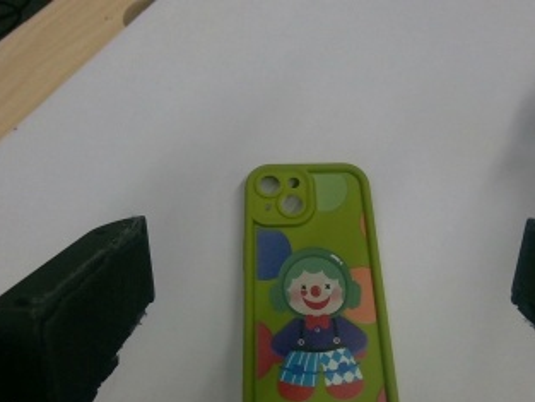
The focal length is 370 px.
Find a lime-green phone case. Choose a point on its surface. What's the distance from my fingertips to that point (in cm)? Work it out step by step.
Where the fingertips would meet: at (330, 230), depth ≈ 11.4 cm
Lime-green phone case: at (318, 348), depth ≈ 18.8 cm
Forward = object depth - fingertip depth = 18.8 - 11.4 = 7.4 cm
Right of the fingertips ≈ 0.0 cm
Down from the fingertips ≈ 6.5 cm
Distance = sqrt(forward^2 + right^2 + down^2) = sqrt(7.4^2 + 0.0^2 + 6.5^2) = 9.8 cm
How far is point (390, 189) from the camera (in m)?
0.24
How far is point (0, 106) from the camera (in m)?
0.28
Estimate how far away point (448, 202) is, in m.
0.24
